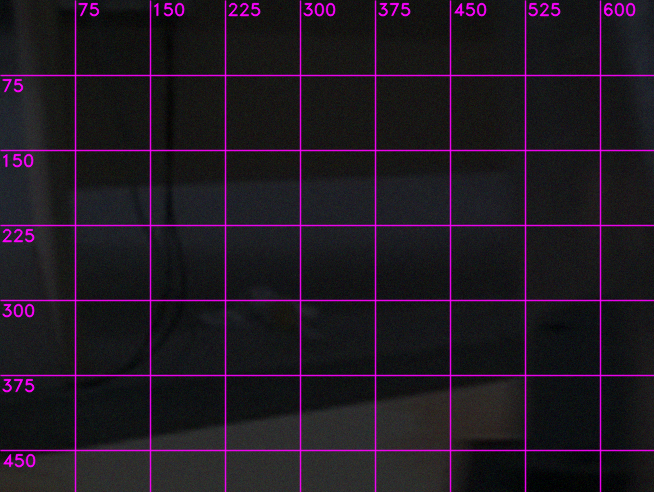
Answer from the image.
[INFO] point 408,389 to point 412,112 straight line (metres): 0.47
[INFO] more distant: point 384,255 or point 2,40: point 2,40
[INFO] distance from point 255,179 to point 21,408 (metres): 0.50
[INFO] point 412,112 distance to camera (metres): 1.74
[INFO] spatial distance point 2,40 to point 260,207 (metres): 1.39
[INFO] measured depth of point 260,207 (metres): 2.46
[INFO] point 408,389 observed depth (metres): 1.80
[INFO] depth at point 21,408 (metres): 1.72
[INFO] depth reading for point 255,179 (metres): 1.71
